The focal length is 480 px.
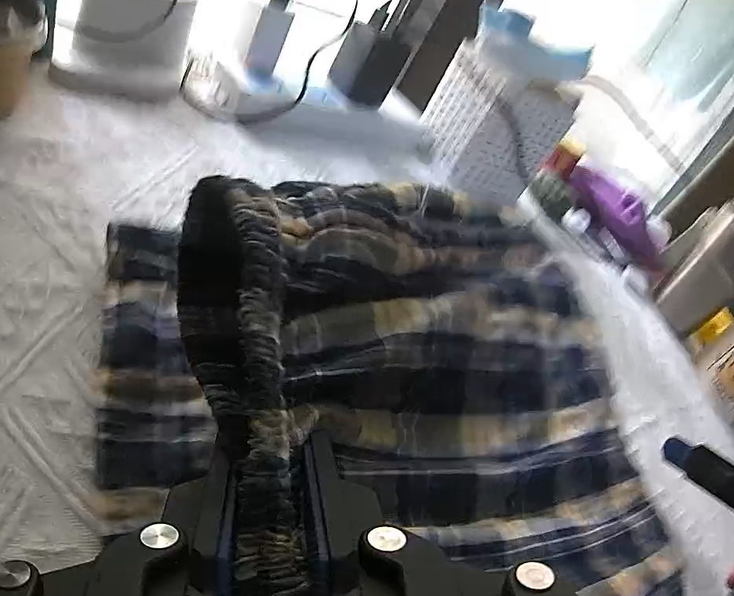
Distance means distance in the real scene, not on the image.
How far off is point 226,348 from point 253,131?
0.841ft

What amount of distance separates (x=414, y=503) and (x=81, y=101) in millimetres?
303

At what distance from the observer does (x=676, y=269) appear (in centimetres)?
48.4

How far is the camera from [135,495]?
128mm

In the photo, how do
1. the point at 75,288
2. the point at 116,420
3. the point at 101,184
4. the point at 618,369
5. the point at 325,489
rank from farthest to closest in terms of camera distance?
the point at 618,369 > the point at 101,184 > the point at 75,288 > the point at 116,420 > the point at 325,489

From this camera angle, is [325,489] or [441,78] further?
[441,78]

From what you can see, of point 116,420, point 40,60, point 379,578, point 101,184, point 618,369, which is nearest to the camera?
point 379,578

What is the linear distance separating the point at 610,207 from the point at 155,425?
0.546m

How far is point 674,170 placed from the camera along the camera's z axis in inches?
63.40

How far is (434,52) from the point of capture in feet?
1.418

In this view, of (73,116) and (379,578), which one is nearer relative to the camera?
(379,578)

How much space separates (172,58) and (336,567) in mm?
367

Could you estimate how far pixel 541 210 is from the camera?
0.492 metres

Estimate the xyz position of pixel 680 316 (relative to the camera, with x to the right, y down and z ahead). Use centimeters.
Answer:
(36.9, 1.5, 47.4)

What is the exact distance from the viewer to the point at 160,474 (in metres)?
0.136

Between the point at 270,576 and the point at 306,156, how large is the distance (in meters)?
0.294

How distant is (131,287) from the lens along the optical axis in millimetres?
172

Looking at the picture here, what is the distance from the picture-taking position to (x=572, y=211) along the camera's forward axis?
1.844ft

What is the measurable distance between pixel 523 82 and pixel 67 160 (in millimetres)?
339

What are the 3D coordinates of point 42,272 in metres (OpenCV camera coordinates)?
(-0.133, -0.012, 0.167)

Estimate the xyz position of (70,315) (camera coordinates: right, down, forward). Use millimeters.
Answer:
(-115, 6, 163)

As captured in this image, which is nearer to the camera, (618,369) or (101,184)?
(101,184)

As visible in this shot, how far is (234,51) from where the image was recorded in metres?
0.348
